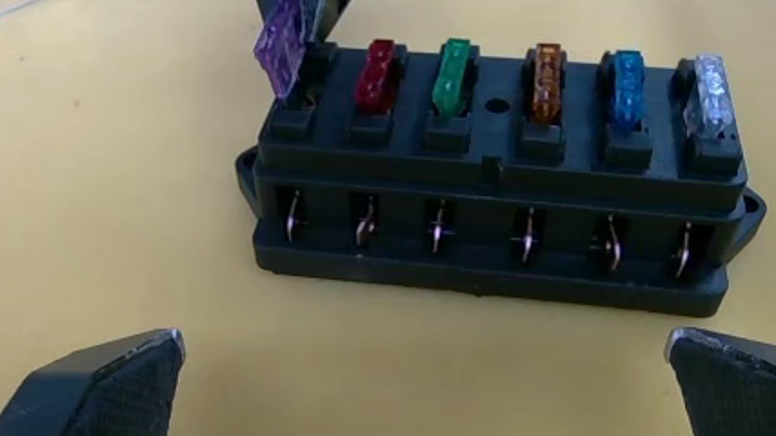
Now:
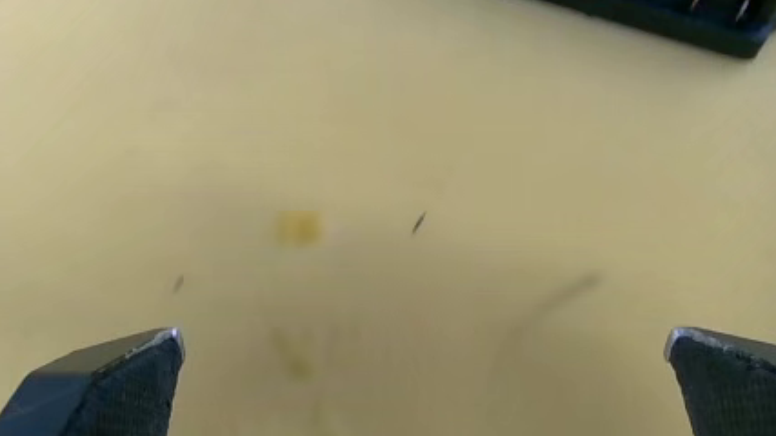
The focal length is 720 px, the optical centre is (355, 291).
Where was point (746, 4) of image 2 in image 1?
[685, 253]
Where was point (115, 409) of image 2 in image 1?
on the gripper
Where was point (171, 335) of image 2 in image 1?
on the gripper
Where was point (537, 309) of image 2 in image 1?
out of view
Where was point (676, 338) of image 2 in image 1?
on the gripper
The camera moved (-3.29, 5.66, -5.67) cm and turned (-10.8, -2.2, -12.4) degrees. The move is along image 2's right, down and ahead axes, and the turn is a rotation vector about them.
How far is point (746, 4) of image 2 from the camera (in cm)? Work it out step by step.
Same point in image 1: (685, 253)
Lens distortion: small
Without the rotation = (685, 253) rotated by (10.8, 2.2, 12.4) degrees = (741, 192)
Parallax in y = 192 - 4 = 188 px
Pixels from centre = 192 - 291 = -99 px
Depth = (focal length * move down - pixels from centre * move ahead) / parallax = (720 * 5.66 - (-99) * (-5.67)) / 188 = (4075.2 - 561.33) / 188 = 3513.87 / 188 = 18.7 cm
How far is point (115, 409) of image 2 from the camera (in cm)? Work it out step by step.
Same point in image 1: it moves with the camera, so can't triangulate
Depth: about 7.8 cm
